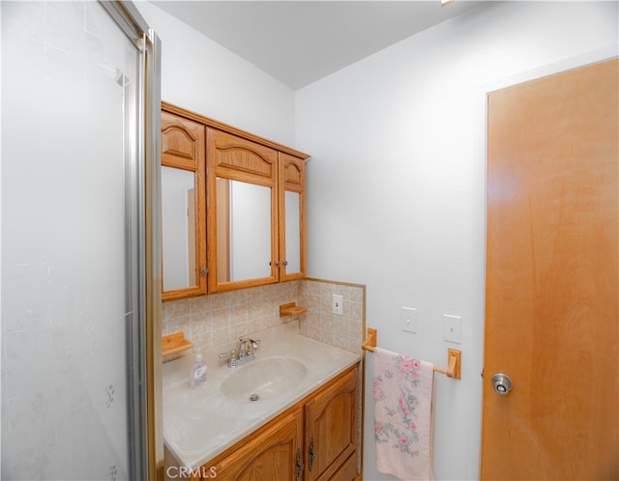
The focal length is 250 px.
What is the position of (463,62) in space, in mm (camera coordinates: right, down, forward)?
(702, -811, 1149)

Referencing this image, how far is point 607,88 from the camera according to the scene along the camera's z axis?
2.81 ft

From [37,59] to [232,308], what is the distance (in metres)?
1.25

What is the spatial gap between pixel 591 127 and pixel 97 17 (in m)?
1.45

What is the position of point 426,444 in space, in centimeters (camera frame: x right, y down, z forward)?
(55, 96, 119)

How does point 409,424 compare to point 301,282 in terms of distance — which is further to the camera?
point 301,282

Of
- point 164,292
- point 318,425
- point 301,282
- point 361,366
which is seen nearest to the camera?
point 164,292

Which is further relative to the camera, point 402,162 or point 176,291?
point 402,162

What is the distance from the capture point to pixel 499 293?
1049 millimetres

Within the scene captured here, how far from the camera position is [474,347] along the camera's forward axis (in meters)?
1.13

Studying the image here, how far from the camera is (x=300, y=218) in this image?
1.64m

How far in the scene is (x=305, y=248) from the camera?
1687 millimetres

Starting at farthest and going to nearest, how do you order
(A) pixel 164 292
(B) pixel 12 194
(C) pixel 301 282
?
(C) pixel 301 282 > (A) pixel 164 292 > (B) pixel 12 194

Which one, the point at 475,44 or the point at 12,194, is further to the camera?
the point at 475,44

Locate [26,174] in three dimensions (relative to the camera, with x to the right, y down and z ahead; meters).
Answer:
(-0.45, -0.11, 0.40)

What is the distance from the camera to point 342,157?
5.13 ft

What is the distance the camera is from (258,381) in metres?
1.42

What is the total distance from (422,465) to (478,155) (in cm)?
146

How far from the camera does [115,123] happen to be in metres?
0.58

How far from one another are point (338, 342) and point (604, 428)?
3.59 ft

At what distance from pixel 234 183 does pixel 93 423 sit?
3.30 ft

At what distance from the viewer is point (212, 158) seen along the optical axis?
116cm

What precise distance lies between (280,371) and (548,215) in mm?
1475
